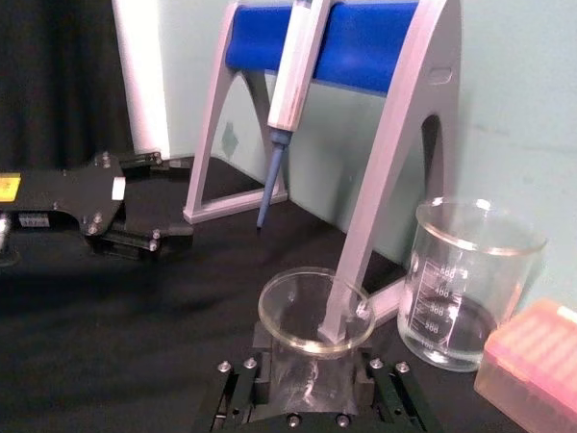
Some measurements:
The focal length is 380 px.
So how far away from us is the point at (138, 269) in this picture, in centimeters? 41.4 cm
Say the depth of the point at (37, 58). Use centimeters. 76.0 cm
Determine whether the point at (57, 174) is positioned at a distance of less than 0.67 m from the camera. yes
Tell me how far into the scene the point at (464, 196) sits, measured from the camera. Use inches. 14.3 in
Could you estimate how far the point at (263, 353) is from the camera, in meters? 0.142 m
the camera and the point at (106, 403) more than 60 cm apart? no
